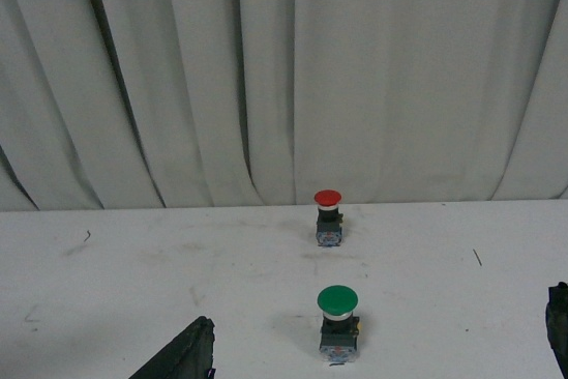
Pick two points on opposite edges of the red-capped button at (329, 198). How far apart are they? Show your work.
Actual span ~ 3.6 cm
Edge pixels: (315, 198), (340, 198)
Span in the image = 340 - 315 = 25 px
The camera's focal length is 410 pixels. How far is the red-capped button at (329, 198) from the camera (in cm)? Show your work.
Distance = focal length * actual span / span in the image = 410 * 3.6 / 25 = 59.0 cm
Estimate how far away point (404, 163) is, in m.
0.648
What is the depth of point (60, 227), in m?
0.670
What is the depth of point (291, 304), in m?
0.492
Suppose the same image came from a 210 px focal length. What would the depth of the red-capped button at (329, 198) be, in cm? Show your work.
Distance = focal length * actual span / span in the image = 210 * 3.6 / 25 = 30.2 cm
